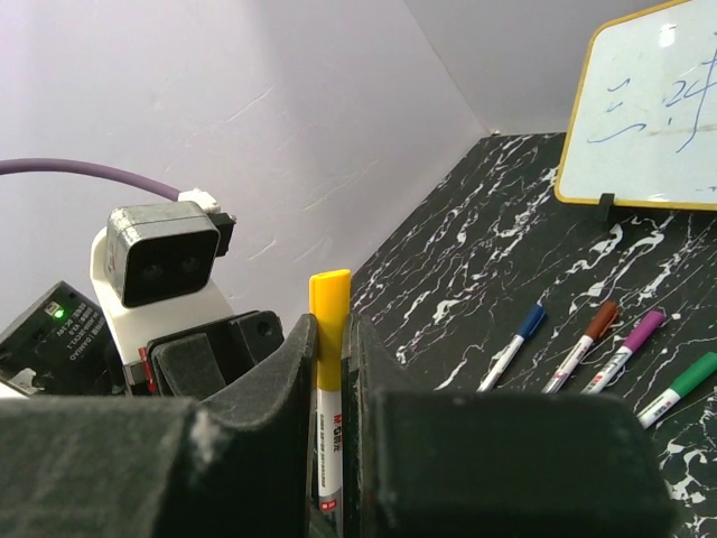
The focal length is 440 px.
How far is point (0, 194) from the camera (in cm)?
59.5
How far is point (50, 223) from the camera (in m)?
0.626
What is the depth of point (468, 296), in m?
0.561
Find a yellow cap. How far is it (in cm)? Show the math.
Position in the image: (329, 288)
Endpoints: (329, 271), (329, 390)
Span in pixels = 390 - 271 = 119 px
Physical span: about 4.0 cm
Distance = focal length * physical span / span in pixels = 440 * 4.0 / 119 = 14.8 cm
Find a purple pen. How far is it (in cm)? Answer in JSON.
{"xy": [653, 319], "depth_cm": 37.2}
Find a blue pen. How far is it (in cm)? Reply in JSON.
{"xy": [536, 316], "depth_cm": 45.6}
